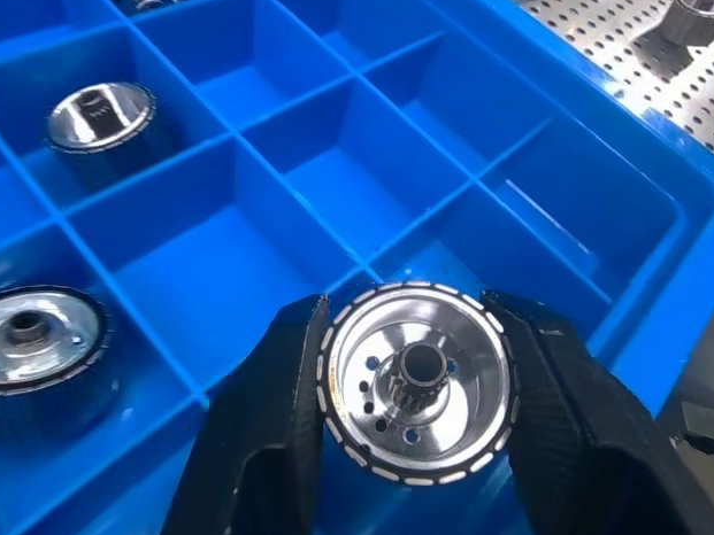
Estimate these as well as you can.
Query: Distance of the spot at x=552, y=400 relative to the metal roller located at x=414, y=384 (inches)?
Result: 0.9 in.
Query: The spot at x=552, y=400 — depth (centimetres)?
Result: 7.0 cm.
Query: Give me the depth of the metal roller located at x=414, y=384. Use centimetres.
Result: 8.1 cm.
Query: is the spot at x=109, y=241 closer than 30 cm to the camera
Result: Yes.
